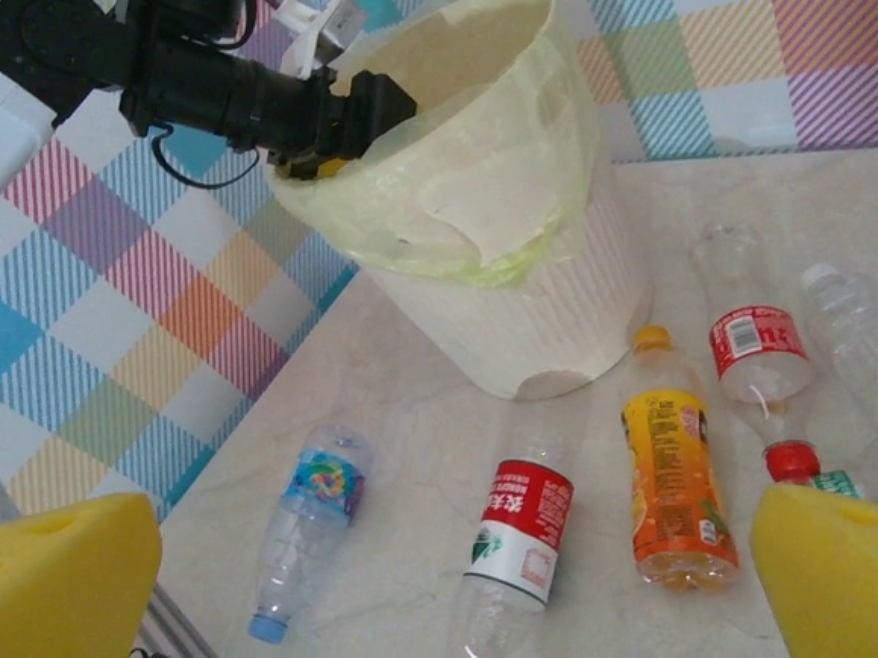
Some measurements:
the white label located at <513, 558> width (real) (m) = 0.035
longest side of the white label located at <513, 558> (m) = 0.059
the red label located at <529, 499> width, estimated (m) = 0.057
farther target (the red cap, the red label located at <529, 499>) = red label
measured distance the white label located at <513, 558> to the red label located at <529, 499> (m) = 0.044
